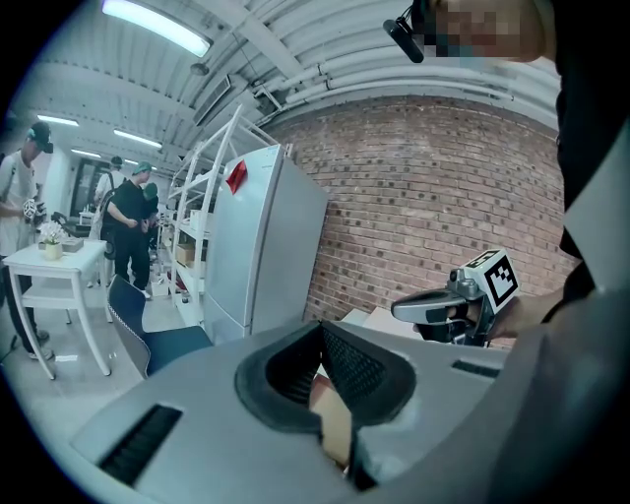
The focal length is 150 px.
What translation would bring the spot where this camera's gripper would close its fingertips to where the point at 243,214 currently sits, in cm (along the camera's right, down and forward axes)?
(-34.3, -21.9, 52.4)

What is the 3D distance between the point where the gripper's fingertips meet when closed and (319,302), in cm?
104.5

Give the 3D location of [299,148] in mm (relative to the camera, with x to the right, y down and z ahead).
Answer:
(-166, -1005, 1292)

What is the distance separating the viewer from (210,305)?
2.565 feet

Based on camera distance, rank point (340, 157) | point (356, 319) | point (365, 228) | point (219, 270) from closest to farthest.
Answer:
point (219, 270) → point (356, 319) → point (365, 228) → point (340, 157)

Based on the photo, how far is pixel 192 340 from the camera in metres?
0.640

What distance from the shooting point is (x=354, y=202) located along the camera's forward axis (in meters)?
1.003

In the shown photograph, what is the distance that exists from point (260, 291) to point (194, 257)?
1.052 meters

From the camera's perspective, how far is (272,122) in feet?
5.141

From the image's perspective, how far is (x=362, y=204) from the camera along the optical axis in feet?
3.201

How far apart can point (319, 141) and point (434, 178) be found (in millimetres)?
1004

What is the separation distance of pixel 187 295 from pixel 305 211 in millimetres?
1624

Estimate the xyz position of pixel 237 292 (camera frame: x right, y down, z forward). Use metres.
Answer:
(-0.366, 0.199, 0.628)

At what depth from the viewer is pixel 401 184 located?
849mm

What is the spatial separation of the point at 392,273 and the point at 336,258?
39.1cm

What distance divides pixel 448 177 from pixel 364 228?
25.65 inches

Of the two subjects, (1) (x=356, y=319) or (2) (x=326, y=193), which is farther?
(2) (x=326, y=193)

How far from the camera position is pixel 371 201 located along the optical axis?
945mm

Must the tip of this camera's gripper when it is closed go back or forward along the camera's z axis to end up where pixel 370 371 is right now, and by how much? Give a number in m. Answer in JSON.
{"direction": "back", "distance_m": 0.057}

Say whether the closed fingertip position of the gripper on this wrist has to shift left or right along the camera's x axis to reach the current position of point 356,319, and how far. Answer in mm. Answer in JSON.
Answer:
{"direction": "right", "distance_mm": 226}

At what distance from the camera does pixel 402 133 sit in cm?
83.4

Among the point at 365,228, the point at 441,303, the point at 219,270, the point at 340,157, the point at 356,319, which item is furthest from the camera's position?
the point at 340,157

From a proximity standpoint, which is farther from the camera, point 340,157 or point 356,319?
point 340,157

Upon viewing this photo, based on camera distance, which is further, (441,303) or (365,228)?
(365,228)

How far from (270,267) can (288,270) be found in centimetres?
14.9

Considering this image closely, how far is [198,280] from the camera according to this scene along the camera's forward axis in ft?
2.728

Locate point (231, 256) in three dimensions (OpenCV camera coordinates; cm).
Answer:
(-41.1, 3.1, 66.4)
